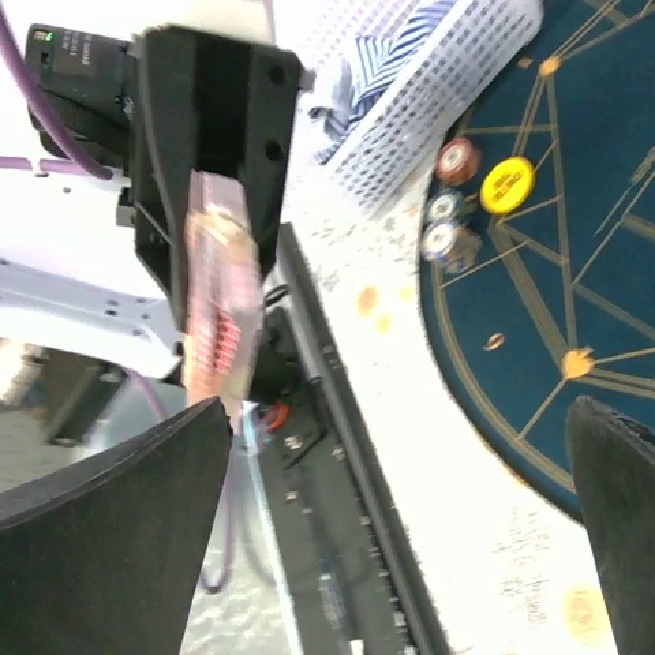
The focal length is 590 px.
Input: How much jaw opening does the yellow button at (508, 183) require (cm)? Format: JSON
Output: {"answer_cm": 5.5}
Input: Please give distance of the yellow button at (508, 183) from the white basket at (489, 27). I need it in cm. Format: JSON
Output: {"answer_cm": 14.2}
